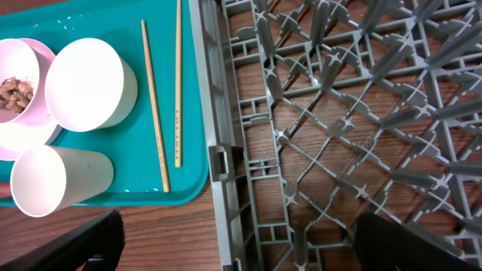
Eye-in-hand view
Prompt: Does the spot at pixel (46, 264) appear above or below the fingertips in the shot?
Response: below

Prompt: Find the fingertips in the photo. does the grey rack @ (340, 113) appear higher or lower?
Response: higher

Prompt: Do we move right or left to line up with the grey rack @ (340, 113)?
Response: right

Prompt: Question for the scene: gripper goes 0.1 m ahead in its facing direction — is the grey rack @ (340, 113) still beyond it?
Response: yes

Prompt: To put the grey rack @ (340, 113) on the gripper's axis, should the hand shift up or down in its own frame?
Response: down

